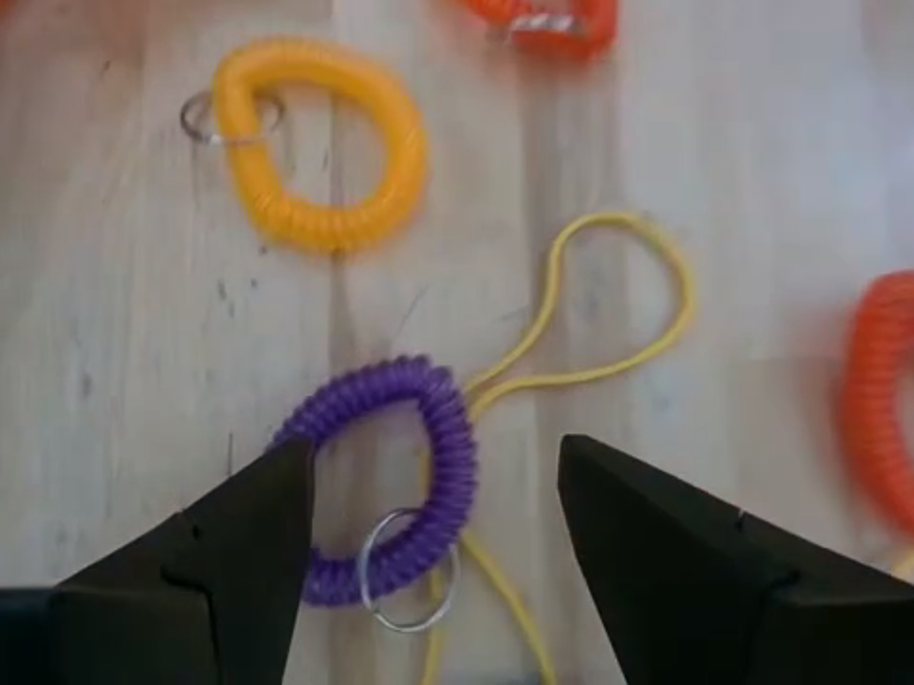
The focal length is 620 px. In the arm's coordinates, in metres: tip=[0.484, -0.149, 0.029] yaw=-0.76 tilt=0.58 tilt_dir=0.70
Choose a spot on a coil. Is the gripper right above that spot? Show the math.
Coil: pixel (393, 484)
Where the gripper would land: (408, 464)
Gap right in the image ≈ -0.004 m
Gap up in the image ≈ -0.005 m
Image right, in the arm's axes = (cos(yaw), sin(yaw)) = (cos(-0.76), sin(-0.76)) = (0.725, -0.689)
Image up, in the arm's axes = (-sin(yaw), cos(yaw)) = (0.689, 0.725)
Move = gap right · image right + gap up · image up = -0.004 · (0.725, -0.689) + (-0.005) · (0.689, 0.725) = (-0.006, -0.001) m
Target = tip + move = (0.484, -0.149) + (-0.006, -0.001) = (0.478, -0.150) m
Length of the move = √((-0.006)² + (-0.001)²) = 0.006 m
Lined up (within 0.02 m)? 0.006 < 0.02, so yes
